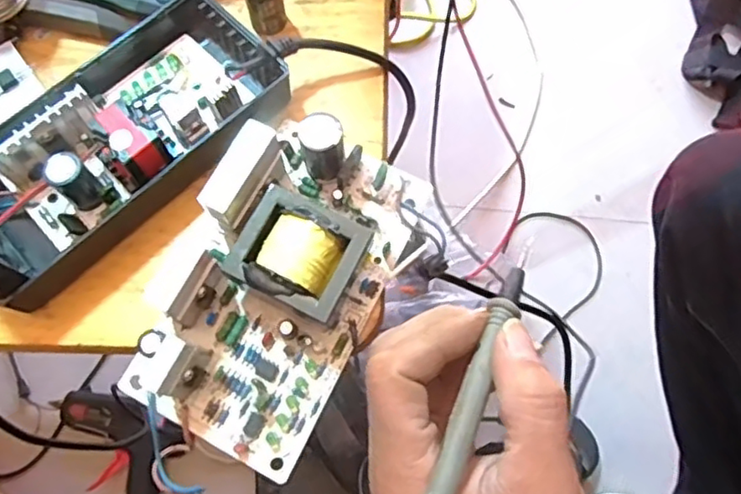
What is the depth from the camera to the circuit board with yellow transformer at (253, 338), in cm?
29.2
